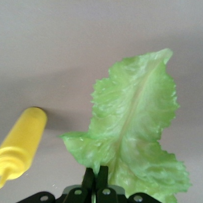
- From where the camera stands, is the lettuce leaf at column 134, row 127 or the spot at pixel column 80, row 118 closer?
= lettuce leaf at column 134, row 127
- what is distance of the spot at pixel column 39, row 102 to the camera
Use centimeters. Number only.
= 37.9
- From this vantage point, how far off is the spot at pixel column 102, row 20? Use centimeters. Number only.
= 32.6
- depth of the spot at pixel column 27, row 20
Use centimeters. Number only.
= 32.3
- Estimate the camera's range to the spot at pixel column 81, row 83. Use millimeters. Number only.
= 367
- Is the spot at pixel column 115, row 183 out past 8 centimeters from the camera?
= Yes
